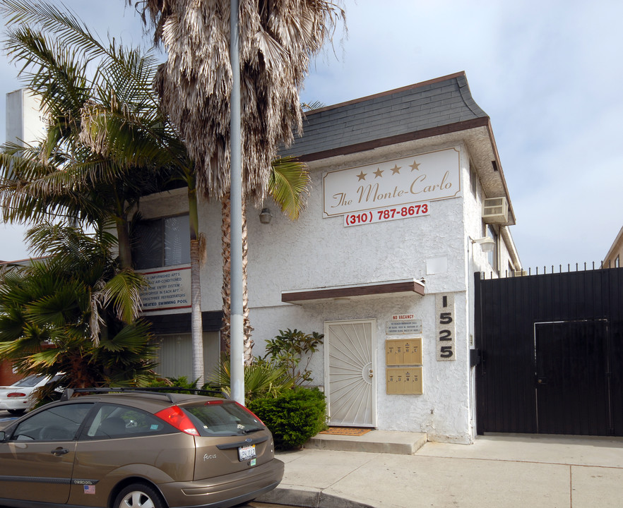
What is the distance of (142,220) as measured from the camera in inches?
537

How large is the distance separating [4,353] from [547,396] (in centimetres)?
972

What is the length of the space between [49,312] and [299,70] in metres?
6.55

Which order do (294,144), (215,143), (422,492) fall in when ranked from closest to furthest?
(422,492), (215,143), (294,144)

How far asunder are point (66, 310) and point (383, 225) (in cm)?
634

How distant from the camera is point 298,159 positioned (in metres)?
11.2

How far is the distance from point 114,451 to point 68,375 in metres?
6.36

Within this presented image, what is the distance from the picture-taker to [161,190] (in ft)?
42.2

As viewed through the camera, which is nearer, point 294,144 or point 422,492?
point 422,492

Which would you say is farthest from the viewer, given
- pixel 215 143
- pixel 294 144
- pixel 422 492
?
pixel 294 144

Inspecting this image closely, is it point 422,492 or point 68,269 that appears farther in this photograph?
point 68,269

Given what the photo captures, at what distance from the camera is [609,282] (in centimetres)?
982

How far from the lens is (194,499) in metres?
5.04

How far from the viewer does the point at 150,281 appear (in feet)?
43.3

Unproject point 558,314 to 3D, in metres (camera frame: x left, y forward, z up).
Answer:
(-4.39, 10.13, -1.07)

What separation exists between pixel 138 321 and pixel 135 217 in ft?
8.72

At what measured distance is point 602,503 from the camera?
599 cm

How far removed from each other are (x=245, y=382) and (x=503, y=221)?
6571 mm

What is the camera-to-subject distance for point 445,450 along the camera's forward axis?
891 centimetres

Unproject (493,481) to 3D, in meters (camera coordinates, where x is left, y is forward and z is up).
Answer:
(-2.22, 6.96, -2.78)

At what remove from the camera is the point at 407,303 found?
10.1m

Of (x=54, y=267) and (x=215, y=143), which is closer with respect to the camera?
(x=215, y=143)

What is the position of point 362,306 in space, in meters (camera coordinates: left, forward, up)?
(-0.94, 10.55, -0.97)
